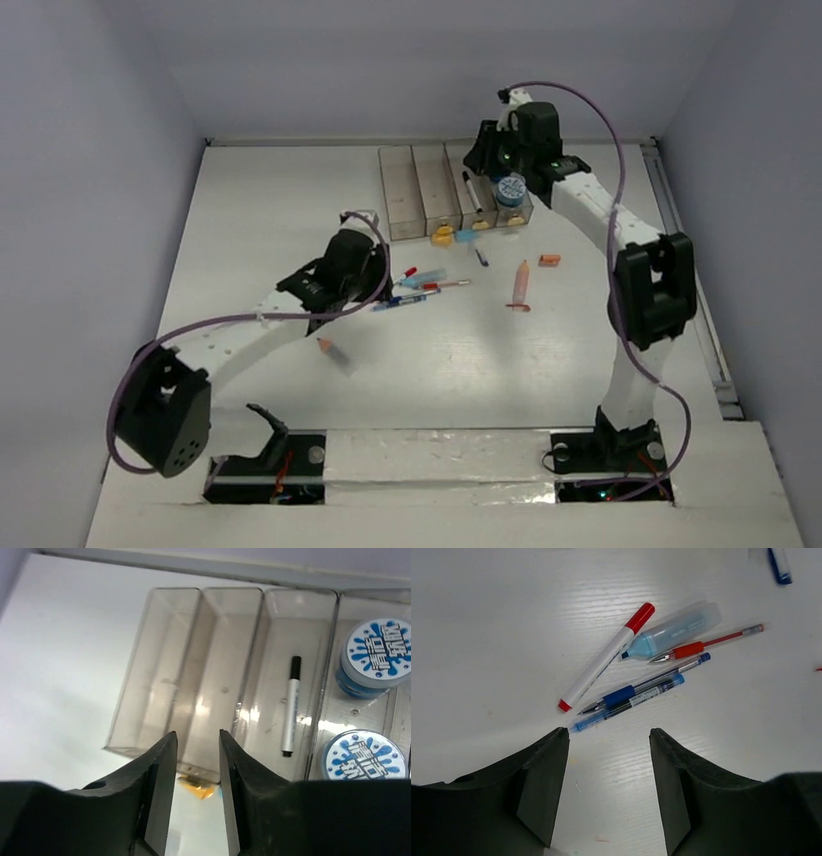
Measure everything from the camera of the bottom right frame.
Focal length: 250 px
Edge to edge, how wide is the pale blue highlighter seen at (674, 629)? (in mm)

Close to 23 mm.

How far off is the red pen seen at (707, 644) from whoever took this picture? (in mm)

It's about 244 mm away.

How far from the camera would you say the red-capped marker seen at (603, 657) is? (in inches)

Depth: 9 in.

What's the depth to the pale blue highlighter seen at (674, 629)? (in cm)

The depth is 23 cm.

